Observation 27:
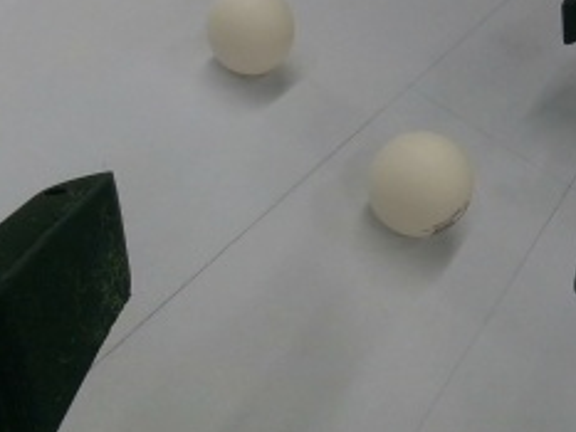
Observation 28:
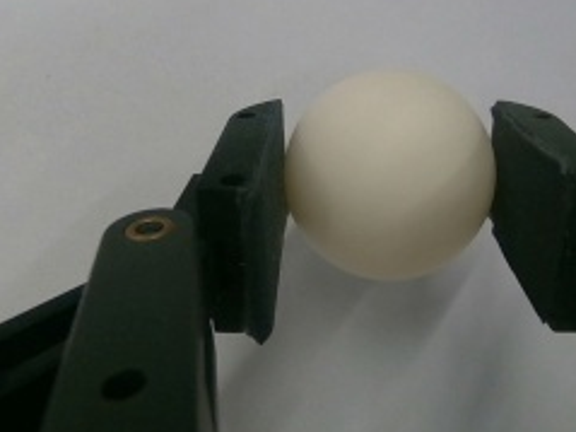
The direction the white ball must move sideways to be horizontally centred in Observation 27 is left.
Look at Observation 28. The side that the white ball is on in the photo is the right.
